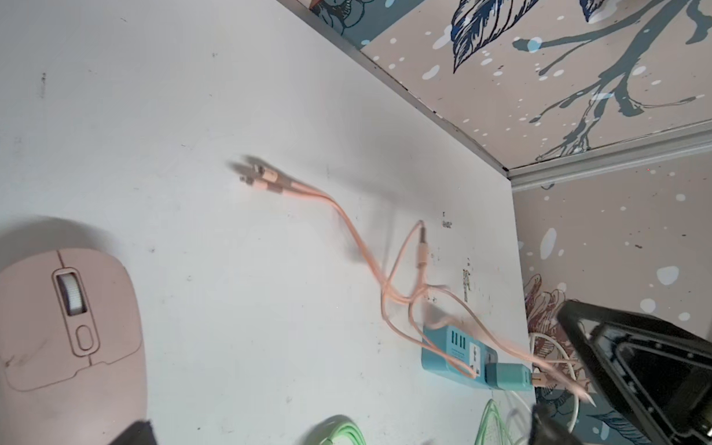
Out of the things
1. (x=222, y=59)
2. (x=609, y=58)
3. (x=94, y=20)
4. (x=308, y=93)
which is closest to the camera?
(x=94, y=20)

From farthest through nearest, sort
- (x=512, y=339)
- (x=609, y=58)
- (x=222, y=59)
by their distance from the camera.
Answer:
(x=512, y=339) > (x=609, y=58) > (x=222, y=59)

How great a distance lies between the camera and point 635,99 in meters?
0.648

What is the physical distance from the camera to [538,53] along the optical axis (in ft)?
1.745

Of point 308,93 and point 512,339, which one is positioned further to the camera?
point 512,339

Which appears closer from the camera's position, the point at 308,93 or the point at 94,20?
the point at 94,20

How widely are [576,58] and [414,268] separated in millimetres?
358

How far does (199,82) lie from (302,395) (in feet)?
0.756

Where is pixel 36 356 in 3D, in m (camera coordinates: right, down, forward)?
(-0.131, 0.051, 0.156)

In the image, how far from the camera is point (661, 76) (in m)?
0.587

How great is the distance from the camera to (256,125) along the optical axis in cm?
30.5

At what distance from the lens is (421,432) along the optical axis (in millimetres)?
430

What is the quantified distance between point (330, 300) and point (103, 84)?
224 mm

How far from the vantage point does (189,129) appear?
0.846 feet

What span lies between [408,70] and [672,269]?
1.952 feet

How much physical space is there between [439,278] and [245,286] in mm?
306

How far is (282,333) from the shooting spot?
296mm

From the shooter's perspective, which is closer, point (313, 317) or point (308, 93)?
point (313, 317)

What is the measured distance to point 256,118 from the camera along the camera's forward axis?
0.308m

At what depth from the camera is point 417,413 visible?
0.428 m

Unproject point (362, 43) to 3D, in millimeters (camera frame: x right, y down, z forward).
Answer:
(7, -205, 474)

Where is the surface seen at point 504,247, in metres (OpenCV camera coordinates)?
(0.281, 0.045, 0.755)

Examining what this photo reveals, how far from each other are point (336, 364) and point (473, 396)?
295 millimetres
